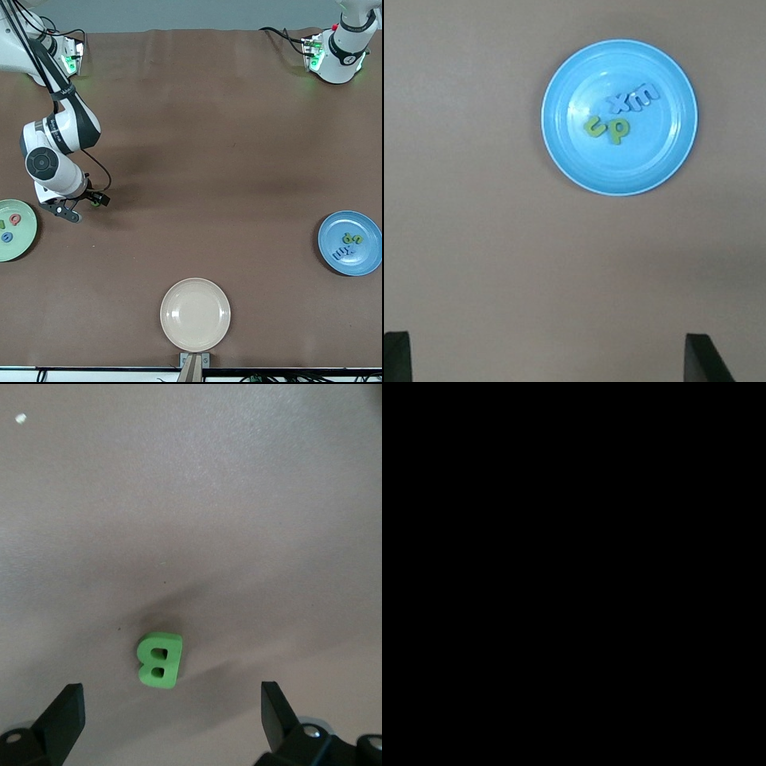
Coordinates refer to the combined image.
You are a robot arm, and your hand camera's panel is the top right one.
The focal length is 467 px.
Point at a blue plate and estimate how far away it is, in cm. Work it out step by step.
Position in the image: (573, 149)
Edges: (541, 118), (698, 118)
Apparent size = 698 − 541 = 157 px
True size ≈ 20.0 cm
Depth = focal length × true size / apparent size = 467 × 20.0 / 157 = 59.5 cm
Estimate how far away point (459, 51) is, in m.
0.621
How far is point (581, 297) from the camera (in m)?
0.648
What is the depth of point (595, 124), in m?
0.616
